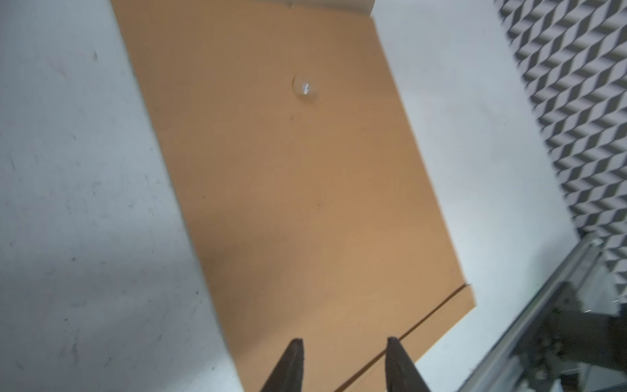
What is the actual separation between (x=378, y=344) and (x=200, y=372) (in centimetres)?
13.9

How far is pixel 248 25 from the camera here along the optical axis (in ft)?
0.717

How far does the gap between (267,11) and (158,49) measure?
0.107m

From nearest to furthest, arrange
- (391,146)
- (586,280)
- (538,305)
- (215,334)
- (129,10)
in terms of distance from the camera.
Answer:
(215,334), (129,10), (391,146), (538,305), (586,280)

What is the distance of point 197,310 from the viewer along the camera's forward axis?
0.150 metres

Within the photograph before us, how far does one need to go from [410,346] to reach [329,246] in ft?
0.398

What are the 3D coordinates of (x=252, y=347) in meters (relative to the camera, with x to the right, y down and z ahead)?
(-0.042, 0.098, 0.157)

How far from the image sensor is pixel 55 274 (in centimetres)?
13.0

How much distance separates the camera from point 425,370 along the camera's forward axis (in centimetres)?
20.8

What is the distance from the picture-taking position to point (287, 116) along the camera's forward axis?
21.2 cm

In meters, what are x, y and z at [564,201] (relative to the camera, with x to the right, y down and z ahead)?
(0.523, 0.009, 0.444)

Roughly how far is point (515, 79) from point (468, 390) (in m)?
0.559

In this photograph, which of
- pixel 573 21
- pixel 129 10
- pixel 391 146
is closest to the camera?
pixel 129 10

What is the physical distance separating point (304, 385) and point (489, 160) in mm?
380

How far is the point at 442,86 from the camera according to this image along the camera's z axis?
333 mm

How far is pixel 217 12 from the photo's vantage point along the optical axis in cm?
20.9

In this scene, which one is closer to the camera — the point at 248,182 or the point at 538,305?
the point at 248,182

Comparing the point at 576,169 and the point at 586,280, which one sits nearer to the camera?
the point at 586,280

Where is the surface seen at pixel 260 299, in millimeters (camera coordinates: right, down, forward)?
(-38, 71, 166)

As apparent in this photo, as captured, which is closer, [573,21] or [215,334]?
[215,334]

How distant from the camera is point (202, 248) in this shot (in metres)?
0.160

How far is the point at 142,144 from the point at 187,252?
0.073 metres

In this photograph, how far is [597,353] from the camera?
22.7 cm
